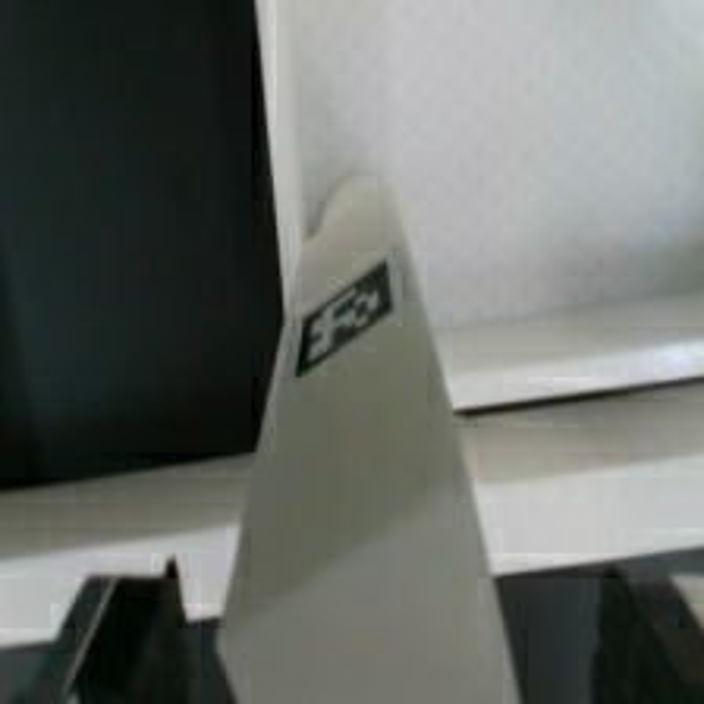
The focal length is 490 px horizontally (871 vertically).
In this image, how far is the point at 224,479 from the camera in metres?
0.193

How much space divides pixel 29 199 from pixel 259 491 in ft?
0.491

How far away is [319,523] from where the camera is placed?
0.066 meters

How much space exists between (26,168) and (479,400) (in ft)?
0.553

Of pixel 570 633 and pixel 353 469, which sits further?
pixel 570 633

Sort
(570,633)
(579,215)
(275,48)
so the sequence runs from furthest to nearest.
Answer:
(570,633)
(579,215)
(275,48)

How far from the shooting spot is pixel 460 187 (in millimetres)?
179

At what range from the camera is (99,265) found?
18.4 centimetres

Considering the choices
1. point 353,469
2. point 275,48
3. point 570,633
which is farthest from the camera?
point 570,633

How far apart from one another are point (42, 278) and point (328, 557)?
6.70 inches

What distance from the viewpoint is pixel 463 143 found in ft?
0.578

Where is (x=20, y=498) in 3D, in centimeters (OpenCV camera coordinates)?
(-13.5, 3.4, 19.9)

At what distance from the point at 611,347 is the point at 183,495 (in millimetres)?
163

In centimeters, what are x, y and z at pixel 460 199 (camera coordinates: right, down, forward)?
(3.8, -3.0, 18.0)

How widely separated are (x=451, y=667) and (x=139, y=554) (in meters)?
0.144

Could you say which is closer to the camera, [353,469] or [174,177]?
[353,469]

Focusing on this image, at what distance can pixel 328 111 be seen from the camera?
173 millimetres

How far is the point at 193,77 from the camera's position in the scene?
17.1cm

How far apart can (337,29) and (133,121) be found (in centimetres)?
7.3

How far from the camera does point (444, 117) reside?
17.4cm

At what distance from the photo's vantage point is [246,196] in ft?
0.590

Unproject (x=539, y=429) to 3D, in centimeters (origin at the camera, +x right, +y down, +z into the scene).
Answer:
(7.0, 1.8, 19.1)

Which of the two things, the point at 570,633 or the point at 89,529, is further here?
the point at 570,633
